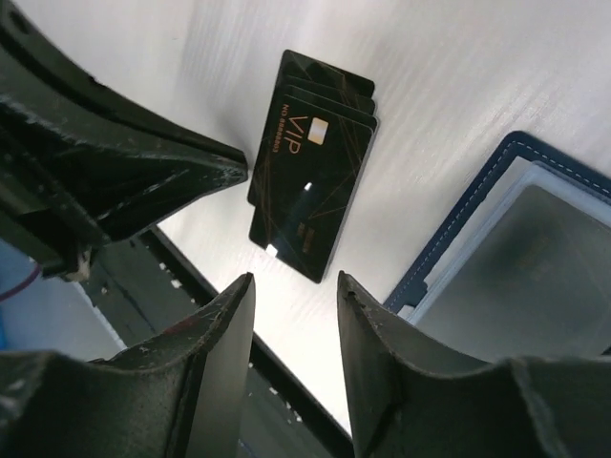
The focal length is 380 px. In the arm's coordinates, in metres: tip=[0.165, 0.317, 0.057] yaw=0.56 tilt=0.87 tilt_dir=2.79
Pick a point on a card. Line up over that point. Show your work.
Card: at (319, 147)
Where the gripper would land: (352, 255)
Gap right in the picture ≈ -0.018 m
Gap up in the picture ≈ 0.052 m
Picture right, in the arm's axes = (cos(yaw), sin(yaw)) = (cos(0.56), sin(0.56)) = (0.847, 0.531)
Picture up, in the arm's axes = (-sin(yaw), cos(yaw)) = (-0.531, 0.847)
Move = gap right × picture right + gap up × picture up = -0.018 × (0.847, 0.531) + 0.052 × (-0.531, 0.847) = (-0.043, 0.034) m
New position = tip + move = (0.165, 0.317) + (-0.043, 0.034) = (0.122, 0.351) m
Length of the move = √((-0.043)² + 0.034²) = 0.055 m
Lined up before the move (within 0.02 m)? 0.055 ≥ 0.02, so no
